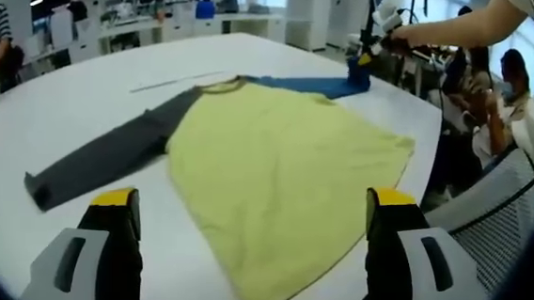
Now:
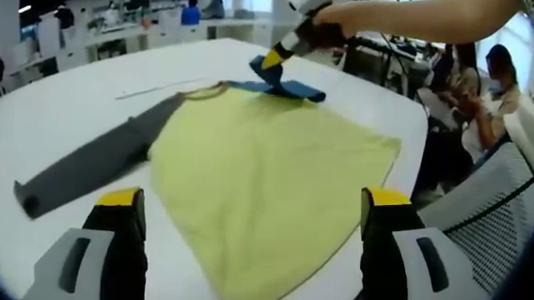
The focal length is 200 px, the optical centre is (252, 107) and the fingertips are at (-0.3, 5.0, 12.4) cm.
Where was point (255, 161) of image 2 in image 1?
[272, 157]
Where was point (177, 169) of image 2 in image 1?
[195, 163]
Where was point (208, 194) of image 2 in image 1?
[225, 188]
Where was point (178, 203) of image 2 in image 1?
[196, 197]
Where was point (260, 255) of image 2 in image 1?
[276, 250]
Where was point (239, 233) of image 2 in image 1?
[255, 228]
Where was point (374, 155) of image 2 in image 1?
[388, 155]
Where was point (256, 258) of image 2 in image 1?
[272, 253]
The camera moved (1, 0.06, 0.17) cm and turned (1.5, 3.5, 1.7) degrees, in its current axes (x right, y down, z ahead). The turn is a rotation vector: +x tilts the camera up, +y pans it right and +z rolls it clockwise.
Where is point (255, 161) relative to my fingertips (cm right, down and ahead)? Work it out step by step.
Match in image 1: (272, 157)
Lens distortion: small
Without the rotation = (272, 157) rotated by (-1.5, -3.5, -1.7) degrees = (261, 162)
Parallax in x = 261 - 255 = 6 px, too small to triangulate
Depth by eye ≈ 27.5 cm
Right of the camera ≈ 0.5 cm
Down from the camera ≈ 7.6 cm
From the fingertips = (right, down, depth) - fingertips = (0.5, 7.6, 27.5) - (-0.3, 5.0, 12.4) = (0.8, 2.6, 15.1) cm
Between the fingers? no
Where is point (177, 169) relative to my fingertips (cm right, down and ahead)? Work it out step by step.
Match in image 1: (195, 163)
Lens distortion: small
Without the rotation = (195, 163) rotated by (-1.5, -3.5, -1.7) degrees = (183, 172)
Parallax in x = 183 - 177 = 6 px, too small to triangulate
Depth by eye ≈ 25.1 cm
Right of the camera ≈ -10.3 cm
Down from the camera ≈ 8.6 cm
From the fingertips = (right, down, depth) - fingertips = (-10.3, 8.6, 25.1) - (-0.3, 5.0, 12.4) = (-10.0, 3.6, 12.7) cm
Between the fingers? no
